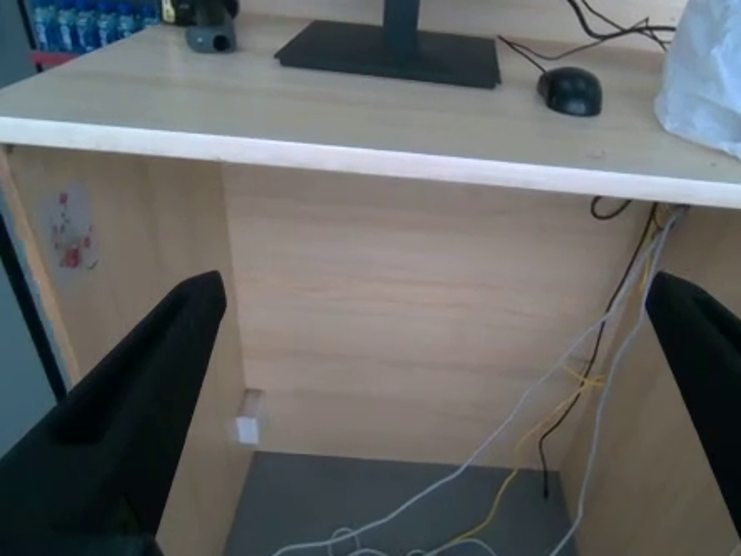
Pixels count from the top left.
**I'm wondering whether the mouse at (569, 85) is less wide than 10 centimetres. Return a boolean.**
True

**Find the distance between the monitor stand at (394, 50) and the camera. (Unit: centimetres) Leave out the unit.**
55.9

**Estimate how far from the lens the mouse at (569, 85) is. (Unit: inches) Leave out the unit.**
18.2

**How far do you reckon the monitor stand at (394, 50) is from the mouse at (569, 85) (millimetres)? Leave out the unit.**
194

